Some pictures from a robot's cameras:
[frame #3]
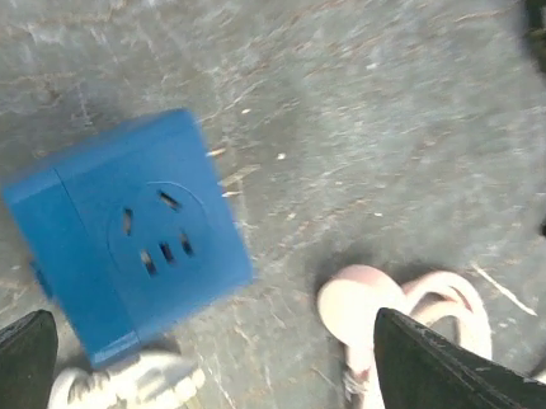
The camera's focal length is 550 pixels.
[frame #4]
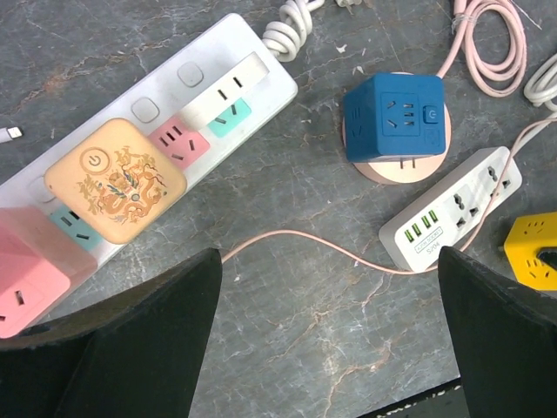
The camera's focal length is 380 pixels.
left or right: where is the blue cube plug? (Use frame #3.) left
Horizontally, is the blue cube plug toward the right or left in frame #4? right
